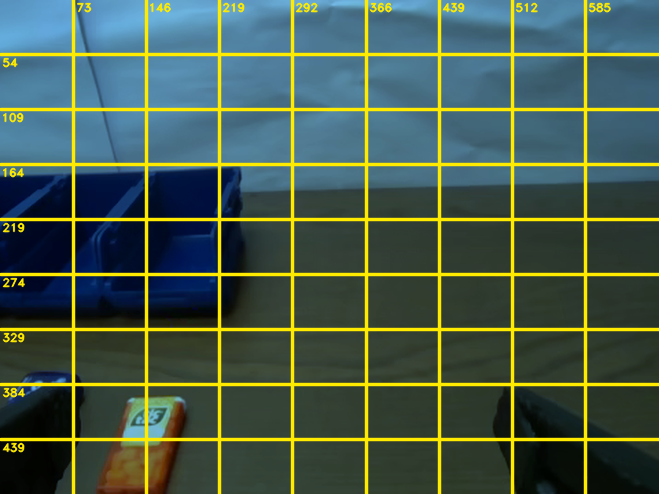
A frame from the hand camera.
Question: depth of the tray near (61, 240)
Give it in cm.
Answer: 42.5 cm

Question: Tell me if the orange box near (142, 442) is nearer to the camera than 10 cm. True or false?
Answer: False

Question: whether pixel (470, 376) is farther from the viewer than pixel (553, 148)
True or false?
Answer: False

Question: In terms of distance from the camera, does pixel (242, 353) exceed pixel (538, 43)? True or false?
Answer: False

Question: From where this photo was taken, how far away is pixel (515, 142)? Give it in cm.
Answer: 53.9 cm

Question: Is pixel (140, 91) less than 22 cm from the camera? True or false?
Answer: False

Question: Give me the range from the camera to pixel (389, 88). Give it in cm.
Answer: 50.3 cm

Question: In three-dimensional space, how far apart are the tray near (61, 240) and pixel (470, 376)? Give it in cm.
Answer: 39.2 cm

